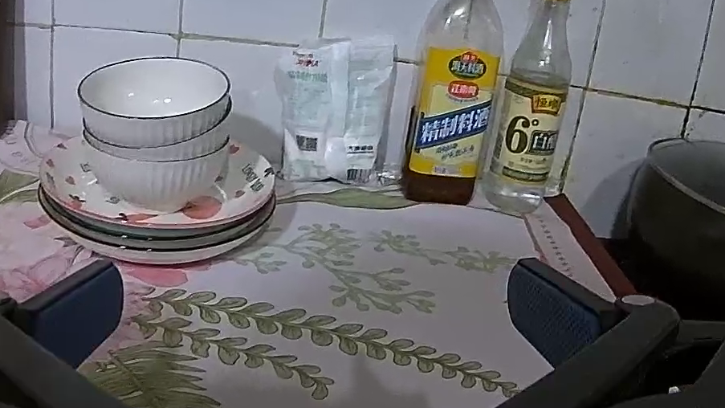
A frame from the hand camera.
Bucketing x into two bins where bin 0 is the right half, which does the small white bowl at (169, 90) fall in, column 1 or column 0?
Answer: Column 1.
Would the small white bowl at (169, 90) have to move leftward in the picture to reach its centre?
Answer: No.
